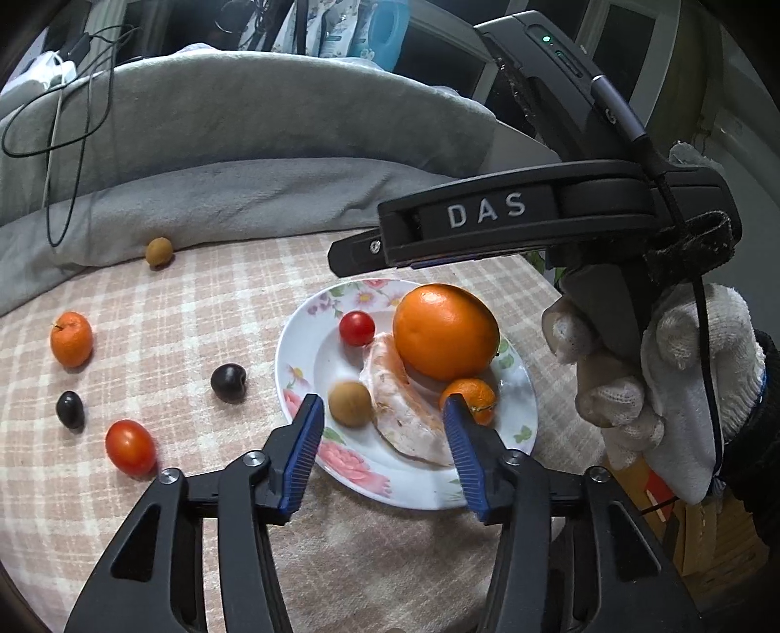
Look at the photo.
<question>What's the grasp width for the mandarin at 445,332? Give it in mm.</question>
<answer>Around 73 mm</answer>
<question>Compute the norm of the vector from the mandarin at 445,332 to the small brown fruit at 350,405. Give it in mm.</question>
<answer>Around 72 mm</answer>
<question>i need the depth for the mandarin at 445,332
Give it in mm.</question>
<answer>Around 182 mm</answer>
